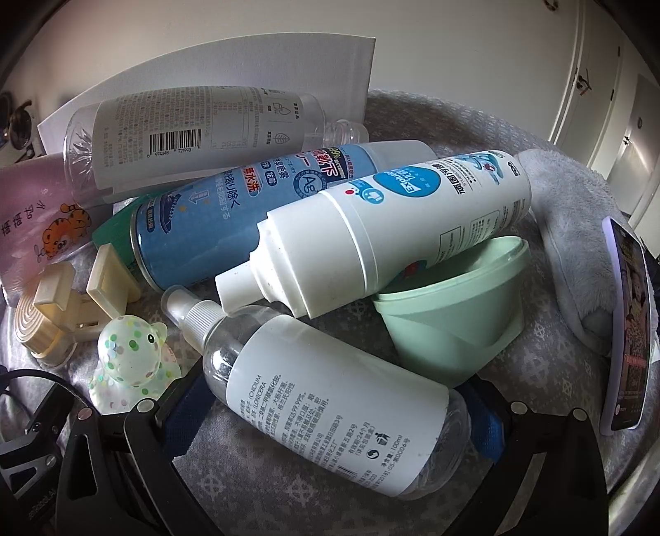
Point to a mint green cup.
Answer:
(454, 322)

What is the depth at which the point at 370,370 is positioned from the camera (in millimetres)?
71

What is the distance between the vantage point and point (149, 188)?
10.5 cm

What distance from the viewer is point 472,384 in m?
0.083

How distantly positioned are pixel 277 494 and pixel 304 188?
137 millimetres

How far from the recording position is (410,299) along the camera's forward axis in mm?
80

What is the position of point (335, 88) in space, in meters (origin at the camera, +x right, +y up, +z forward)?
(0.009, 0.196, 0.211)

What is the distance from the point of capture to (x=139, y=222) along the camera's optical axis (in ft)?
0.341

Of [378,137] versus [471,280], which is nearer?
[471,280]

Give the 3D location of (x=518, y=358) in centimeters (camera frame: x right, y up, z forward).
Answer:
(10.6, -4.3, 11.0)

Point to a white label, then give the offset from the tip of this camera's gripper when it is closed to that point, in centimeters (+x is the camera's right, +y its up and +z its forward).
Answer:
[330,396], offset (0.0, 0.6, -6.5)

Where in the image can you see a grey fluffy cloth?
(569, 248)

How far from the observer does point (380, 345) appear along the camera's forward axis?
119 mm

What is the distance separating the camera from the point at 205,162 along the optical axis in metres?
0.116

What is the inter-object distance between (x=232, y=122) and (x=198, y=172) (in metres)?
0.032

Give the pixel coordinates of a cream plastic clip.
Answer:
(83,305)

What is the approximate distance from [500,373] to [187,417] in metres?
0.143

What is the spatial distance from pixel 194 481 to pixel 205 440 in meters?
0.022

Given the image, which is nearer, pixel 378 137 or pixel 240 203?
pixel 240 203

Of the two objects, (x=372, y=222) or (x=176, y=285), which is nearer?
(x=372, y=222)

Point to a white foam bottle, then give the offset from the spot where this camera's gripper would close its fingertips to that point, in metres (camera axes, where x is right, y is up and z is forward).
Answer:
[392,231], offset (0.021, 0.054, -0.043)

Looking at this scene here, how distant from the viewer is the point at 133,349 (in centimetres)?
7.6

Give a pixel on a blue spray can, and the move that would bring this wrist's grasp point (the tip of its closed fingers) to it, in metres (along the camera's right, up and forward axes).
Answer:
(231, 223), offset (-0.046, 0.063, -0.017)
